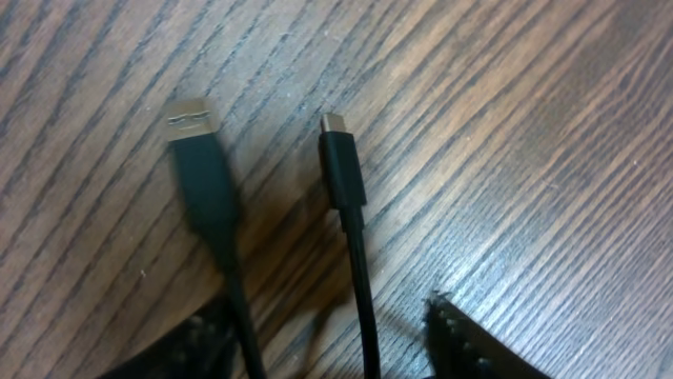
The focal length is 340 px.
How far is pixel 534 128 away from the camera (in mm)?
118

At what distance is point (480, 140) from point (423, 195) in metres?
0.027

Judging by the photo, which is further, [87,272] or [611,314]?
[611,314]

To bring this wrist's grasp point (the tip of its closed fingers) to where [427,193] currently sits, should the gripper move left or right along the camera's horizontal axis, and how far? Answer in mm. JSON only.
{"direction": "right", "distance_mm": 31}

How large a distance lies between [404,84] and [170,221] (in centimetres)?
8.6

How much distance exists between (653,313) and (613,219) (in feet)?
0.142

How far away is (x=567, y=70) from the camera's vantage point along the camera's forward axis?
0.385ft

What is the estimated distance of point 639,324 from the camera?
0.133 meters

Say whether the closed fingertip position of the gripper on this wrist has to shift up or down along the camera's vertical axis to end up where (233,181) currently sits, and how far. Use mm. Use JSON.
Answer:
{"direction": "up", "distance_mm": 36}

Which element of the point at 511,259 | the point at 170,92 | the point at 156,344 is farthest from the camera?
the point at 511,259

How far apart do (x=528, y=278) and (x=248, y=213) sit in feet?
0.335

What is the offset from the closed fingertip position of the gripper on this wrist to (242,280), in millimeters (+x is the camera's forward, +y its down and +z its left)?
(15, -5, 30)

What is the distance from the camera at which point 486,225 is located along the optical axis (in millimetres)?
119

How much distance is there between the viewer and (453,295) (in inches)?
4.75

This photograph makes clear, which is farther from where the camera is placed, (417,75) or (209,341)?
(417,75)

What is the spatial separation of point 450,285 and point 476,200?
0.103 ft

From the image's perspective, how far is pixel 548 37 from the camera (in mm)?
115

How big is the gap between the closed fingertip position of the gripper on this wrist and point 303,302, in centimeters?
2.1

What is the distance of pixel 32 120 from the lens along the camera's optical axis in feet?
0.320

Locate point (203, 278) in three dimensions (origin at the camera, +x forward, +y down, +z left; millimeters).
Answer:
(108, 28, 43)

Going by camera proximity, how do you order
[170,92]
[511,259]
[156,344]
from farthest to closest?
[511,259] > [170,92] > [156,344]

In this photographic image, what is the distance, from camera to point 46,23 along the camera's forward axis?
0.096m

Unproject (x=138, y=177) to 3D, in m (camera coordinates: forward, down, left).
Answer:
(0.103, -0.004, 0.060)

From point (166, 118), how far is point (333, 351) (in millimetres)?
93

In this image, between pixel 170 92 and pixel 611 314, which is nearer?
pixel 170 92

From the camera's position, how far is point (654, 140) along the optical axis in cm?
12.5

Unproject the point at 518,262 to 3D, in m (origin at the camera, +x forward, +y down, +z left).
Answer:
(0.123, 0.026, -0.066)
